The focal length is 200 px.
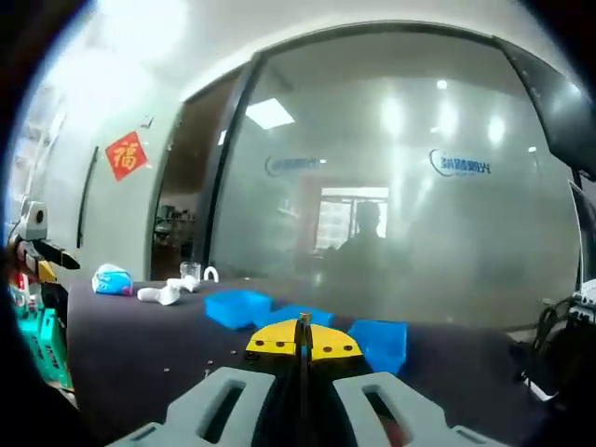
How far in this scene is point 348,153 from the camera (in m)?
0.646

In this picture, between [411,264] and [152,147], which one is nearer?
[411,264]

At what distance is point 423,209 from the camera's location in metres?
0.528

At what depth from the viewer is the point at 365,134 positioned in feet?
2.046

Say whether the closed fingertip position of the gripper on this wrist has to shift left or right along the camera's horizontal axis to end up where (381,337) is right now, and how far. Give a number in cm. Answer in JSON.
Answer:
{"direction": "right", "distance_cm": 15.2}

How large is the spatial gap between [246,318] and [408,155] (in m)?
0.674

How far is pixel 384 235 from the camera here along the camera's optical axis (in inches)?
22.63

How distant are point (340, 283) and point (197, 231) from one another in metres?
0.745

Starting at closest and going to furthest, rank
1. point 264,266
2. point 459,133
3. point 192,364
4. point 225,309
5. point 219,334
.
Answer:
point 192,364 < point 219,334 < point 225,309 < point 459,133 < point 264,266

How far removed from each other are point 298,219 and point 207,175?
60.1cm

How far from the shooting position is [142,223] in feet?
4.027

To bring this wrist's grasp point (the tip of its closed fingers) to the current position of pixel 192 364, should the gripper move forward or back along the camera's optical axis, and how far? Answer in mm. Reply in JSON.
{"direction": "forward", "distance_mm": 90}

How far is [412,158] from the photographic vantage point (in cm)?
55.1

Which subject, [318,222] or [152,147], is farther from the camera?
[152,147]

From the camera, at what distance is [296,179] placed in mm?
728

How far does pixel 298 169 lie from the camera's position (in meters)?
0.729

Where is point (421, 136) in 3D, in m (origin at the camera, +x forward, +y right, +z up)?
(0.538, 0.384, 0.317)

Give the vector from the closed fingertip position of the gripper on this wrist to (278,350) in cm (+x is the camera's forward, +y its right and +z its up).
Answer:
(-5.3, -2.4, 0.2)

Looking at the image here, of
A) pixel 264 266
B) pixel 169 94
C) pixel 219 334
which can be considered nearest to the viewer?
pixel 219 334

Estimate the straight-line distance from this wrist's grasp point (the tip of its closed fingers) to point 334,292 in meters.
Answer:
0.527

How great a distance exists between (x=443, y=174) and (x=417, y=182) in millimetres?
99

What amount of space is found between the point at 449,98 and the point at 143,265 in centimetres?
225.1

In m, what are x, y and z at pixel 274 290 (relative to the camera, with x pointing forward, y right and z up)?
(0.727, -0.132, -0.233)

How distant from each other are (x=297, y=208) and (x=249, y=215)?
0.779ft

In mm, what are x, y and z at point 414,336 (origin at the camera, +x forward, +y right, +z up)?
(398, 272, -275)

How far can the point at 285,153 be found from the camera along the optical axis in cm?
76.6

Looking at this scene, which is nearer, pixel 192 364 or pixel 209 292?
pixel 192 364
